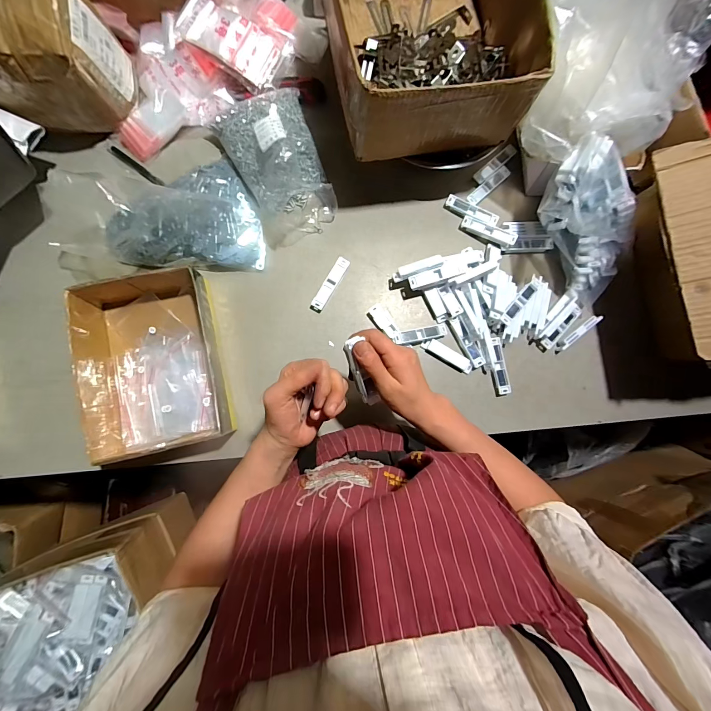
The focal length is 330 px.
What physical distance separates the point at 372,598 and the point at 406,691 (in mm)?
44

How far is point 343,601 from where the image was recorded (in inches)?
8.10

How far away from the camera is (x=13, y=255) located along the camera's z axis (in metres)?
0.520

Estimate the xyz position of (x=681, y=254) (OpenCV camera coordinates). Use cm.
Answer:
(43.0, -13.4, 43.3)

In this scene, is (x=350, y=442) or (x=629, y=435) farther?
(x=629, y=435)

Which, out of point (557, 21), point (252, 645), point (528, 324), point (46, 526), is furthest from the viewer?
point (46, 526)

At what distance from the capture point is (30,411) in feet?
1.659

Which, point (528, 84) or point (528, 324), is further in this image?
point (528, 324)

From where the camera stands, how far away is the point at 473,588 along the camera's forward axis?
0.209 meters

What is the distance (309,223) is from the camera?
0.559 m

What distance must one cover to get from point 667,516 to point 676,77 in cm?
70.5

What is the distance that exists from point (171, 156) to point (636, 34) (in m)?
0.695

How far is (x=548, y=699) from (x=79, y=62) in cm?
78.0

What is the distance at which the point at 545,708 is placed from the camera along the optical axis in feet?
0.553

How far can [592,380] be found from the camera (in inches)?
22.18

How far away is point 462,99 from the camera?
0.404 meters

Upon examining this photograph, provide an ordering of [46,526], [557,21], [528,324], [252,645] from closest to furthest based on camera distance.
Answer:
[252,645], [557,21], [528,324], [46,526]

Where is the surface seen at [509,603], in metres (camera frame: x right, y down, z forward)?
(0.096, 0.154, 0.203)

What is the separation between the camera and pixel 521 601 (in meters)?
0.205

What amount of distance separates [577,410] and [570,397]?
0.026 meters

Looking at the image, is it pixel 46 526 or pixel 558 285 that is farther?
pixel 46 526

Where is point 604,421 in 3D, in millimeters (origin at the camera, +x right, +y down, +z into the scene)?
(426, 112, 562)

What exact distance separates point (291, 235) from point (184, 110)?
0.854 feet
